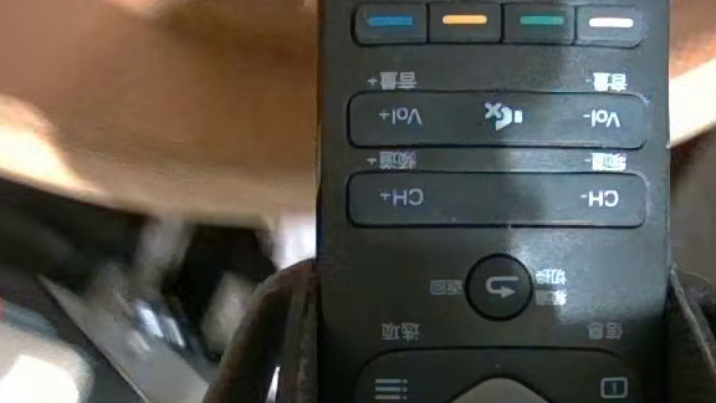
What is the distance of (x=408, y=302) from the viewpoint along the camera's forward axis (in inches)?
3.41

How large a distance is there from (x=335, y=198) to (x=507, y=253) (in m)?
0.020

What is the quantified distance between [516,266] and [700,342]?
0.020 meters

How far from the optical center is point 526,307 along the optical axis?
85 millimetres

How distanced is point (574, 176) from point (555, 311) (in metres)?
0.015

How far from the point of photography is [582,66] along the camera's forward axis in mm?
89

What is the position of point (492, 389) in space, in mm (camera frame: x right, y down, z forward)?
(14, 20, 82)

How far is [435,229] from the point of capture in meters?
0.088

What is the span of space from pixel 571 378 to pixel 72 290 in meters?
0.283

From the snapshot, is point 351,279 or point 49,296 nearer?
point 351,279

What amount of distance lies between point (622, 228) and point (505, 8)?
27 millimetres

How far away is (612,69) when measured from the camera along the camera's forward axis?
0.089 meters

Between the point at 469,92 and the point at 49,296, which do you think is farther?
the point at 49,296

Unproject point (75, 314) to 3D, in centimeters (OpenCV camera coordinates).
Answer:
(-11.3, 4.5, 32.1)

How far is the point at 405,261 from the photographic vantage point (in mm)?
87

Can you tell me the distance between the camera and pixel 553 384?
8.4 centimetres

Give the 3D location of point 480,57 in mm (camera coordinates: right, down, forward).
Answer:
(14, -16, 90)

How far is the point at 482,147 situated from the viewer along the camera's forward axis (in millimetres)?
89

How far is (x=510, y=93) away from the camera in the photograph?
90 mm
